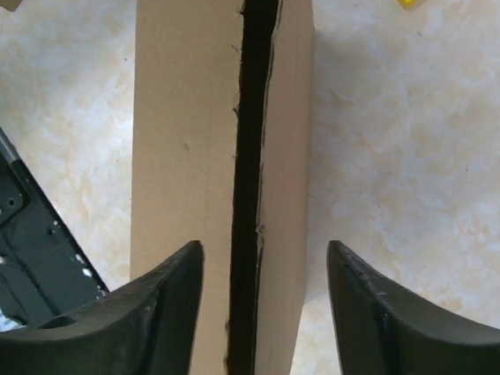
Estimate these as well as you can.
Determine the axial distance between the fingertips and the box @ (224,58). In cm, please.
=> 8.4 cm
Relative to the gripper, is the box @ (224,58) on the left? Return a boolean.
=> true
